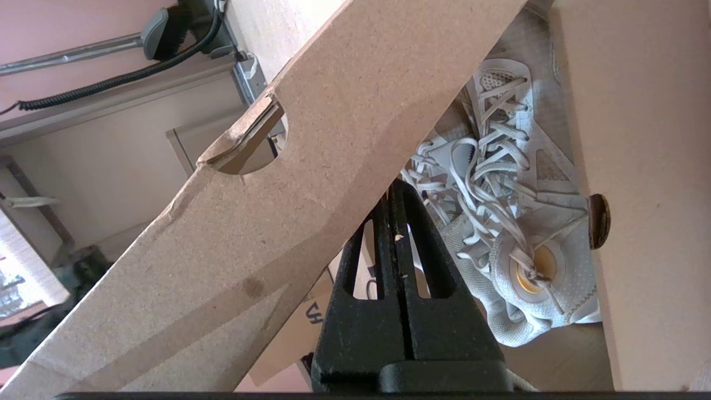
Which one is closer to the lens, the point at (439, 173) or the point at (36, 89), in this image? point at (439, 173)
Please identify which of the point at (475, 102) and the point at (79, 58) is nearest the camera. point at (475, 102)
How far is the point at (439, 173) located from the point at (475, 102)? Answer in meters. 0.061
